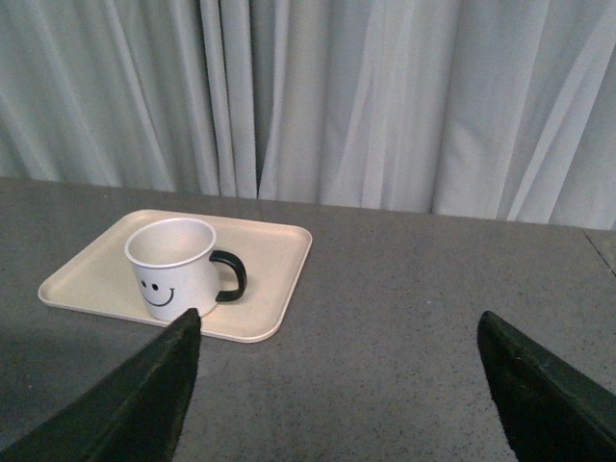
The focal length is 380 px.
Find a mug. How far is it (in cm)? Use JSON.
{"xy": [171, 254], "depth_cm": 45.2}
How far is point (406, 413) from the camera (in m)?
0.33
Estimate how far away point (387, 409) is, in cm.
33.6
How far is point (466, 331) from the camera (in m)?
0.41
